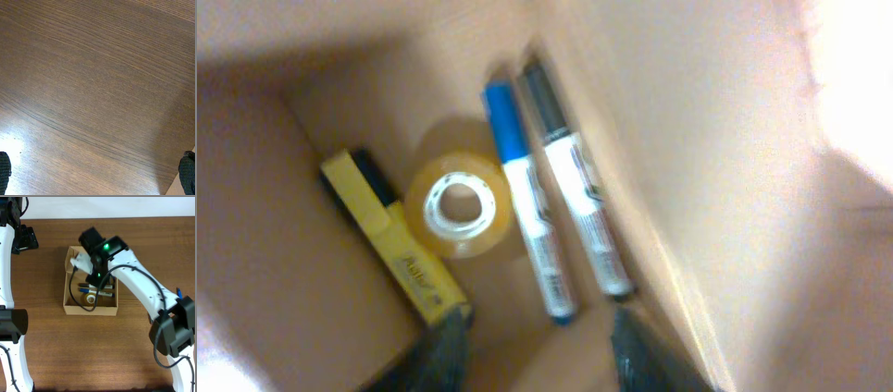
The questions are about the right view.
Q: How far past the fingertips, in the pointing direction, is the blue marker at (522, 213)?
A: 96 mm
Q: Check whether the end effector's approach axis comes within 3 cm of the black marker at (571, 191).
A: yes
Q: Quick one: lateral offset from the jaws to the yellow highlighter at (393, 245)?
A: left: 80 mm
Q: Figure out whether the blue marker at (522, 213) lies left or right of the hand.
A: left
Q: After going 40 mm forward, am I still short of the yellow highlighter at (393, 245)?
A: yes
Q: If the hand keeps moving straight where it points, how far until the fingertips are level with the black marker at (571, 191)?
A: 107 mm
